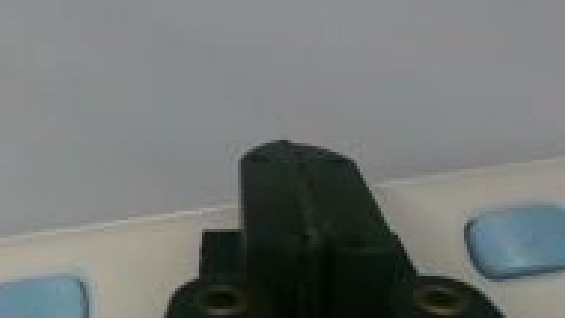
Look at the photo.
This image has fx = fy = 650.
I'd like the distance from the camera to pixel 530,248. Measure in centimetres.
11.2 centimetres
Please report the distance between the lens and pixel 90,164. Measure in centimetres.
15.1 centimetres
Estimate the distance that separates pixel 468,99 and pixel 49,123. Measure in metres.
0.104 metres
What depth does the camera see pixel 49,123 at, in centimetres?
15.6 centimetres
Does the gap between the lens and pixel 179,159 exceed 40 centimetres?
no
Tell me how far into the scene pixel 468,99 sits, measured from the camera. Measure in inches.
6.5 inches
